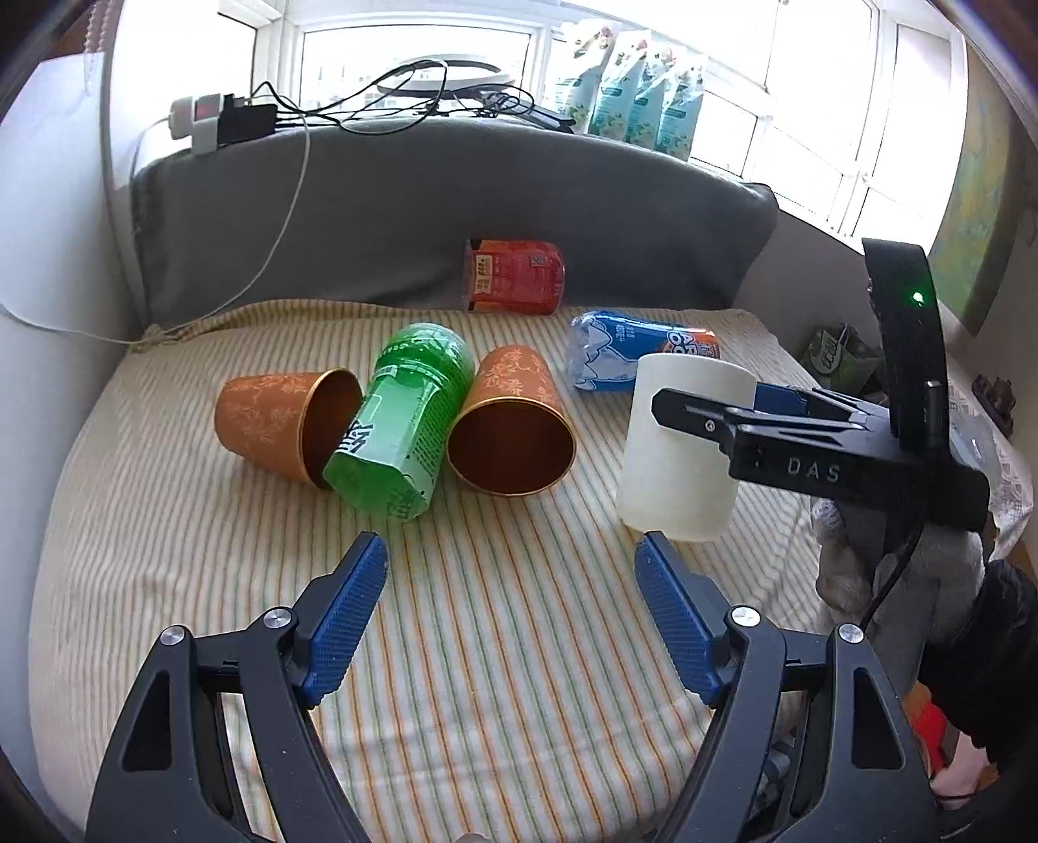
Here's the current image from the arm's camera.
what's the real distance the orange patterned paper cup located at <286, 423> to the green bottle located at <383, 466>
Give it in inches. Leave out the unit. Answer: 2.4
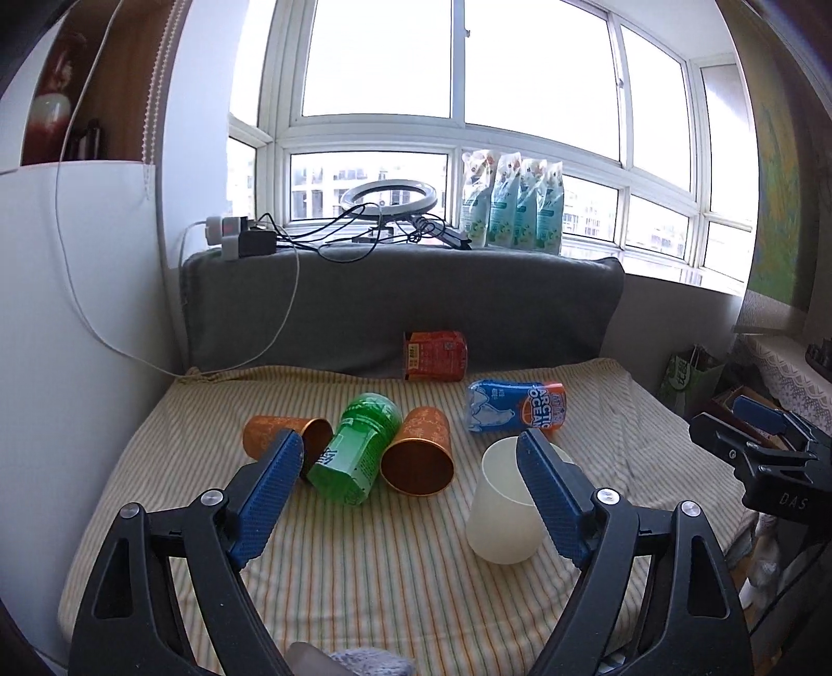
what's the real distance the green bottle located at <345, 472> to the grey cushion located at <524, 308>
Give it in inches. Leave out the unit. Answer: 16.7
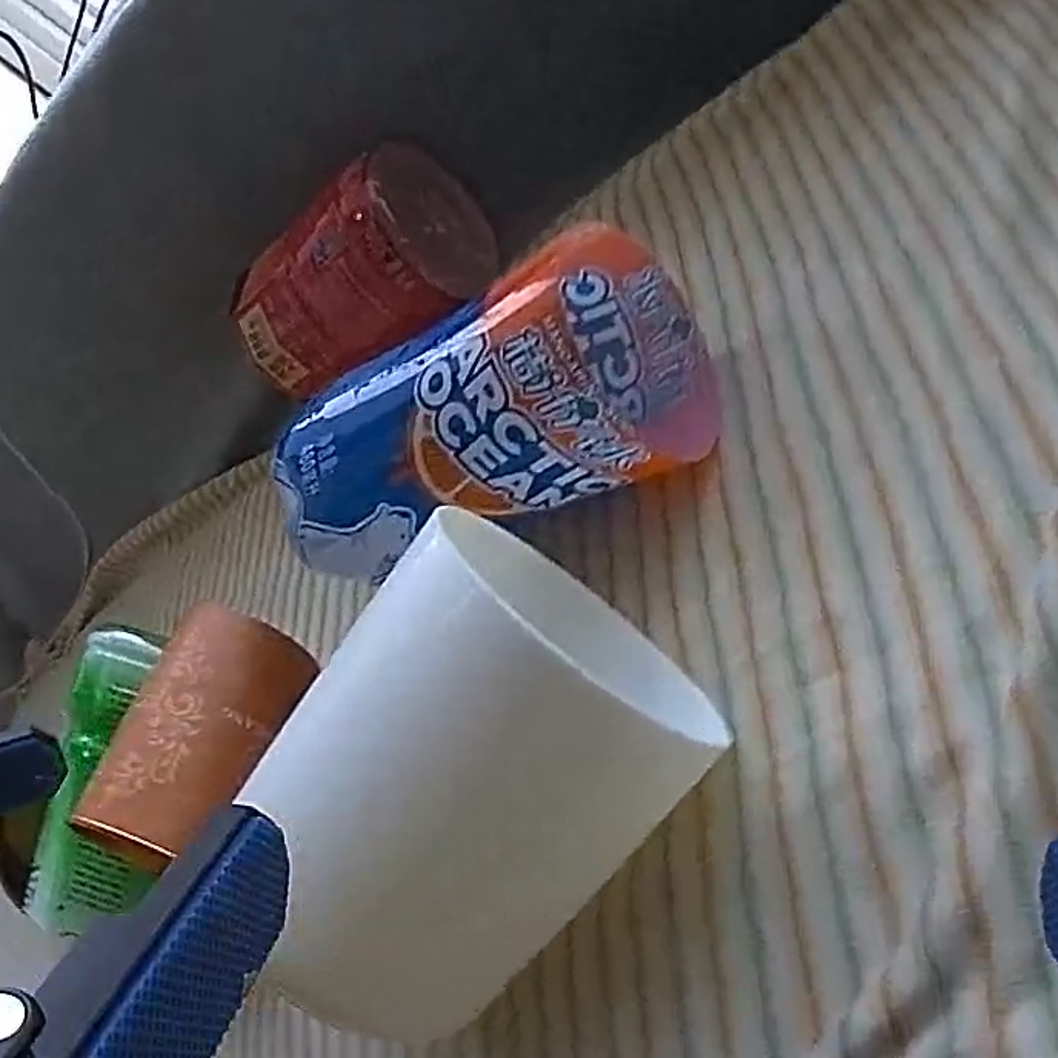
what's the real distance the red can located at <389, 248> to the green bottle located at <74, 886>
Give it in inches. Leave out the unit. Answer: 10.3
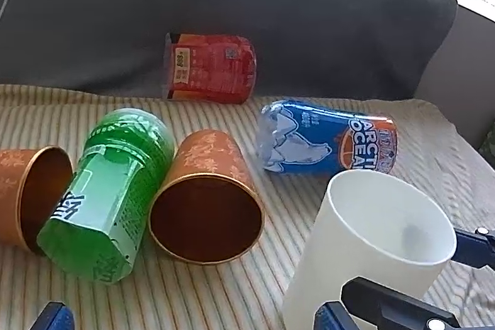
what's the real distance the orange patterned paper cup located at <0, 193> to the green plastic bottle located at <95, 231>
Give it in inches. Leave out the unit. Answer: 2.5
